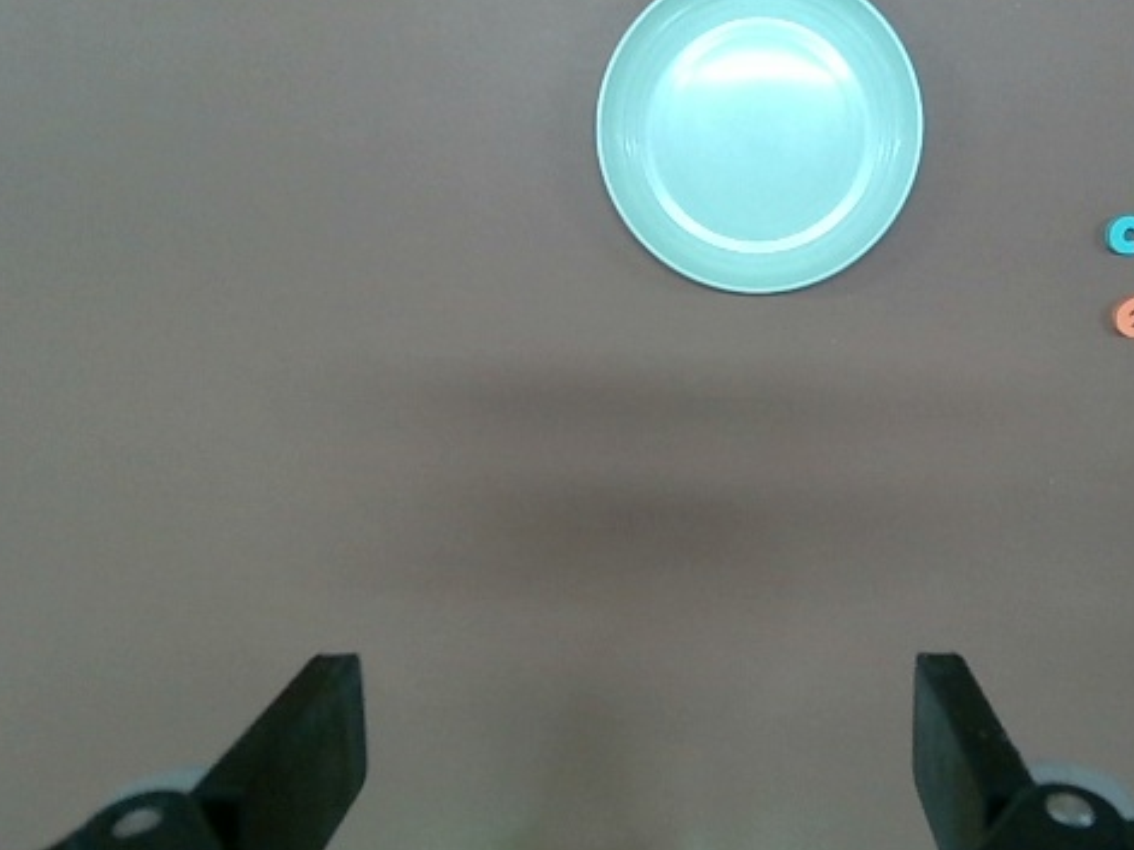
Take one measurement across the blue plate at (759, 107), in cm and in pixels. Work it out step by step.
Actual span ≈ 19.5 cm
Opposite edges: (598, 127), (920, 127)
Apparent span = 920 - 598 = 322 px
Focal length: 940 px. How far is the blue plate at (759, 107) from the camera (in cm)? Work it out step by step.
Depth = focal length × actual span / apparent span = 940 × 19.5 / 322 = 56.9 cm
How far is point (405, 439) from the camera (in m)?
0.624
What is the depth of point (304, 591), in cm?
64.3
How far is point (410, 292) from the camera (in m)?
0.606
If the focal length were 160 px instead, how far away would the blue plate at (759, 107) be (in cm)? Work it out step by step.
Depth = focal length × actual span / apparent span = 160 × 19.5 / 322 = 9.7 cm
